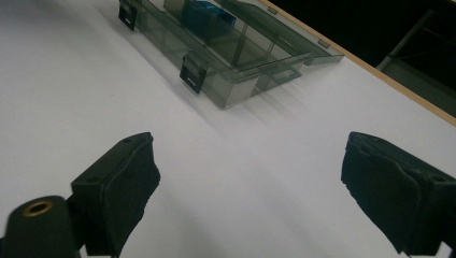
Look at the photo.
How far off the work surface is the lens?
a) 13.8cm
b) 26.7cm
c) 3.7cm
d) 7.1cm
a) 13.8cm
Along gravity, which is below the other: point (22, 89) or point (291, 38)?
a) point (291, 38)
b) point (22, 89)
b) point (22, 89)
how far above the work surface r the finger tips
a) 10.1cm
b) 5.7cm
b) 5.7cm
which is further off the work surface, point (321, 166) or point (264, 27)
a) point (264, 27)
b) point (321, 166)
a) point (264, 27)
